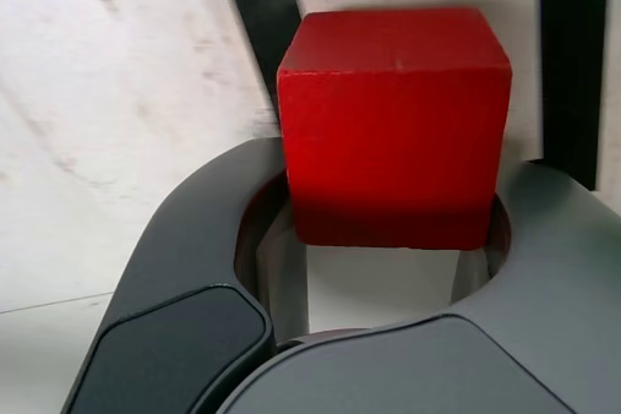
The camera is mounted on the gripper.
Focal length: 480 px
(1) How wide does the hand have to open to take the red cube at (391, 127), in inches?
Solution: 1.6in
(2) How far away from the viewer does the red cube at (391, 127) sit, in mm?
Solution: 87mm
